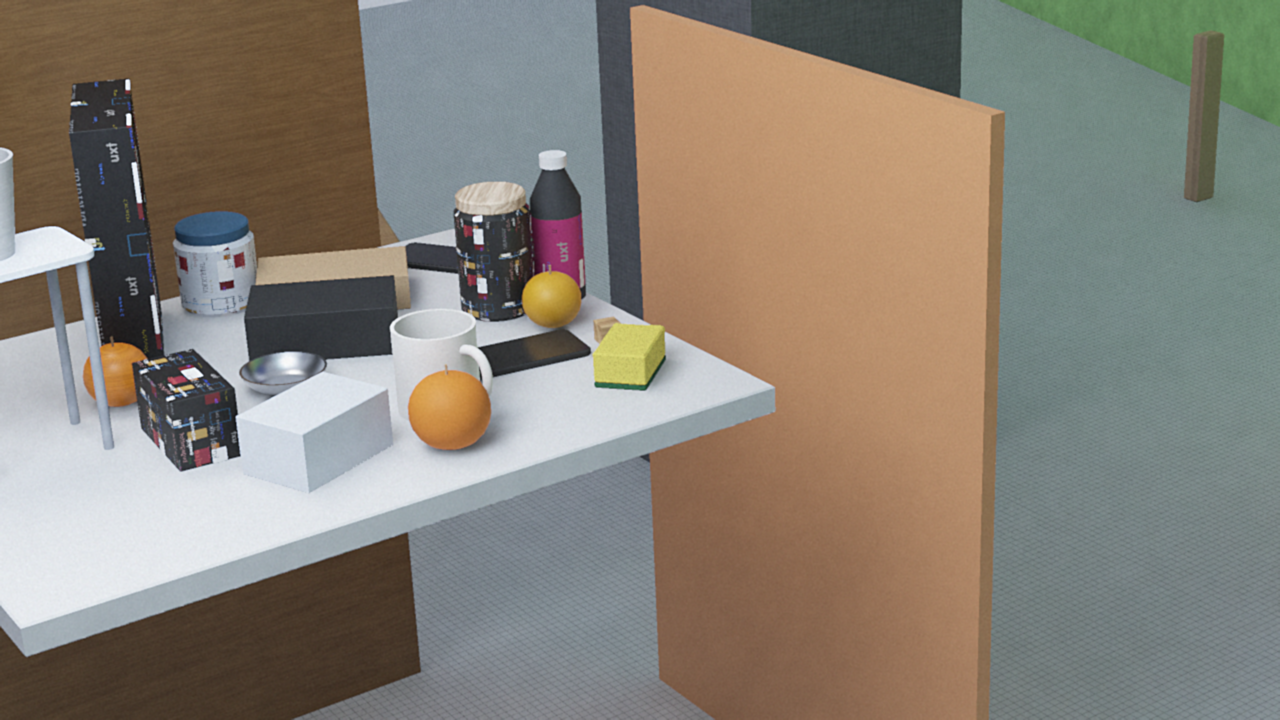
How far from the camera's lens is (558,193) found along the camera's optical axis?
2.311 meters

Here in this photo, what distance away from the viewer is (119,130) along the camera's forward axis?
2.098m

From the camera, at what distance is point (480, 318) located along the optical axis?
7.581 feet

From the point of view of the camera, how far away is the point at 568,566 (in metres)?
3.393

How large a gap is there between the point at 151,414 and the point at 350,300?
0.951ft

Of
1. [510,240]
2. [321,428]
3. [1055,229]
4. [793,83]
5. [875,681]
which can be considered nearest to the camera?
[321,428]

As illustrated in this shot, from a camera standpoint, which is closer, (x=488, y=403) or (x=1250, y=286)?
(x=488, y=403)

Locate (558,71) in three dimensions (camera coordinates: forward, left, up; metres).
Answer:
(6.295, 0.245, 0.868)

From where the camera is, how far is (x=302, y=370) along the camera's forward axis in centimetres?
218.7

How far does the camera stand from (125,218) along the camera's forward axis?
6.997ft

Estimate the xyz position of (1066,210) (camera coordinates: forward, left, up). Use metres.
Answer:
(4.923, -1.003, 0.352)

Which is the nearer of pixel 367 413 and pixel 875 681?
pixel 367 413

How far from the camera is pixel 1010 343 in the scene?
4.185 metres

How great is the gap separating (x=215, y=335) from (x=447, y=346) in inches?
15.48

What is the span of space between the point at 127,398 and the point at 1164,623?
1.704 m

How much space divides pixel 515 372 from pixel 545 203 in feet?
0.757

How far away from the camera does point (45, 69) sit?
8.241 ft
